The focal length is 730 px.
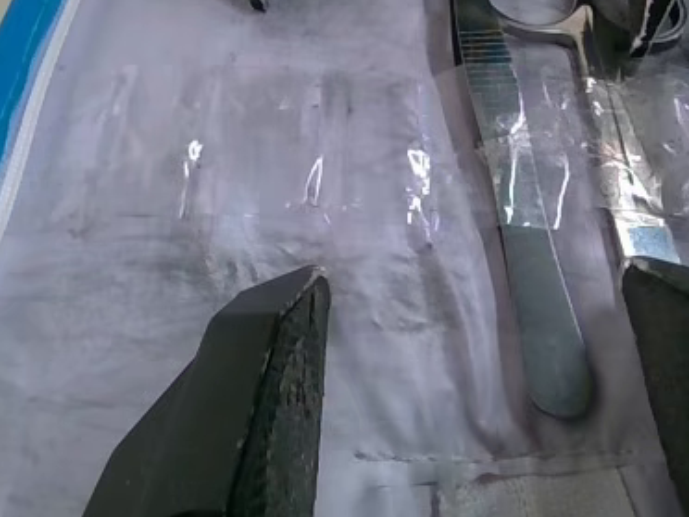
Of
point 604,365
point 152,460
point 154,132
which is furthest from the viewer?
point 154,132

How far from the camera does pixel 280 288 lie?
87 millimetres

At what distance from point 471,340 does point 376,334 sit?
13 millimetres

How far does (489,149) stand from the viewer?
0.122 m

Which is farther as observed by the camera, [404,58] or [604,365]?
[404,58]

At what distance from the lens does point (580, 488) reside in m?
0.092

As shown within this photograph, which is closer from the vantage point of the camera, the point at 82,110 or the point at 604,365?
the point at 604,365

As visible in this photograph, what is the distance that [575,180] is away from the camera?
0.117 m

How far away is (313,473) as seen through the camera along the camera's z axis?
90mm

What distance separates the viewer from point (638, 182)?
11.6cm

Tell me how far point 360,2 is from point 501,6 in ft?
0.093

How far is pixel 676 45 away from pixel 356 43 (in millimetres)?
62

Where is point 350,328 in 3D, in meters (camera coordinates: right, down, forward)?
(0.001, 0.010, 0.105)

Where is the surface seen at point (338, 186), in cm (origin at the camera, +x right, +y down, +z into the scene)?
(-0.1, -1.2, 11.8)

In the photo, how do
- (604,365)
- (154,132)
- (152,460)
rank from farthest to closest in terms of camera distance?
(154,132) > (604,365) > (152,460)

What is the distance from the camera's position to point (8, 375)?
10.3 cm

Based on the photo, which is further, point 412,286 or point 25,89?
point 25,89

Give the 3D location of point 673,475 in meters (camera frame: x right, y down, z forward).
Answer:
(0.039, 0.026, 0.086)

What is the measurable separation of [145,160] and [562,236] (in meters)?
0.069

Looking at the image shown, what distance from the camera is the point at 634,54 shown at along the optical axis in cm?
13.0

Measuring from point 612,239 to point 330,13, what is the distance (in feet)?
0.235

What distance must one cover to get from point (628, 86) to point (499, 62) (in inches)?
0.95

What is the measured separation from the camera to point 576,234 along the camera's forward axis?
0.112m
